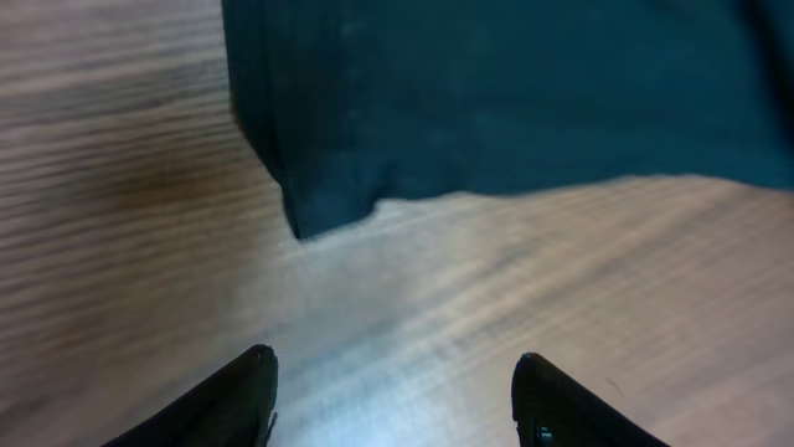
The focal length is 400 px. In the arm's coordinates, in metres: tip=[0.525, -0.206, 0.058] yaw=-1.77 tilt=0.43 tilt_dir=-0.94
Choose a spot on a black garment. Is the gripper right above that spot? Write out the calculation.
Black garment: pixel (412, 98)
Where the gripper would land: (347, 287)
Error right in the image: about 0.024 m
Error up in the image: about 0.072 m
Image right, in the arm's axes = (cos(yaw), sin(yaw)) = (cos(-1.77), sin(-1.77)) = (-0.198, -0.980)
Image up, in the arm's axes = (-sin(yaw), cos(yaw)) = (0.980, -0.198)
Move = error right * image right + error up * image up = 0.024 * (-0.198, -0.980) + 0.072 * (0.980, -0.198) = (0.066, -0.038) m
Target = tip + move = (0.525, -0.206) + (0.066, -0.038) = (0.591, -0.244) m
Distance to move = sqrt(0.066^2 + (-0.038)^2) = 0.076 m
Lined up (within 0.02 m)? 0.076 >= 0.02, so no
